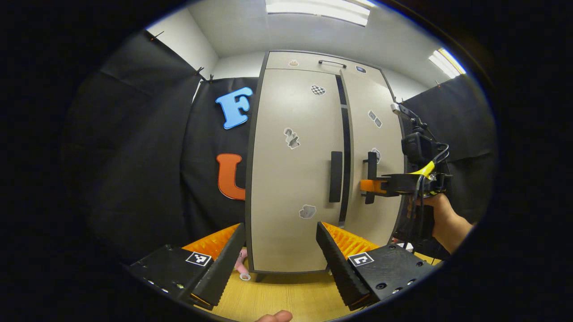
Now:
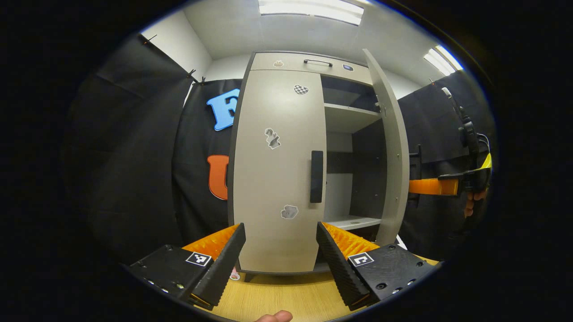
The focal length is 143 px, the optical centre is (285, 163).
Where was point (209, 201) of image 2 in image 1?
[218, 200]
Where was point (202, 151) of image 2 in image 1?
[211, 149]
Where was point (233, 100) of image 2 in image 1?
[242, 98]
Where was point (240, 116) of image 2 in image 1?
[258, 115]
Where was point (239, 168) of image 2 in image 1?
[257, 168]
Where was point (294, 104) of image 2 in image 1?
[311, 104]
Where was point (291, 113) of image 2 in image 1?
[309, 113]
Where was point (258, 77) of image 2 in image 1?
[274, 76]
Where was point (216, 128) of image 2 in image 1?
[226, 126]
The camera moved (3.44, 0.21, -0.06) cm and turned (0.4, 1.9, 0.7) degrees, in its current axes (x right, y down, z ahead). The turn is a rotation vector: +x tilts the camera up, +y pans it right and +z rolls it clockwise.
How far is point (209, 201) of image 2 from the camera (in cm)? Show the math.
Same point in image 1: (218, 200)
Lens distortion: too large to triangulate
Depth by eye ≈ 69.2 cm
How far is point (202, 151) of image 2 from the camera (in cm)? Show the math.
Same point in image 1: (211, 149)
Lens distortion: too large to triangulate
Depth by eye ≈ 72.9 cm
